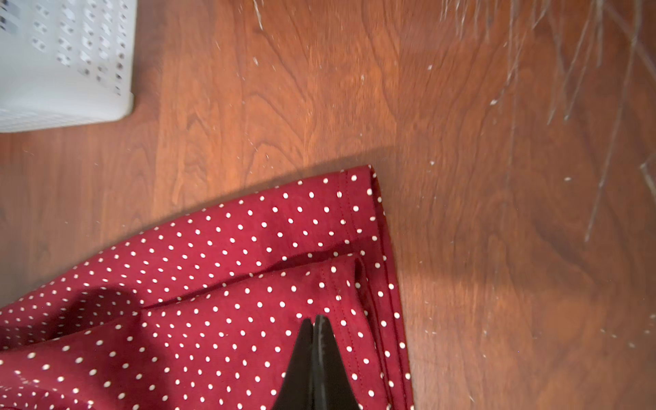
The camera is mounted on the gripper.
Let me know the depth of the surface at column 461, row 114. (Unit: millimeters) About 143 mm.
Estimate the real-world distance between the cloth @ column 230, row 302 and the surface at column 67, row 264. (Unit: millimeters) About 209 mm.
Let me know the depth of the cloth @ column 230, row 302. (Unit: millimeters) About 161 mm.
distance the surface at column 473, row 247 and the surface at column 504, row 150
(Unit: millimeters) About 56 mm.
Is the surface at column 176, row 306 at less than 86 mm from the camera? No.
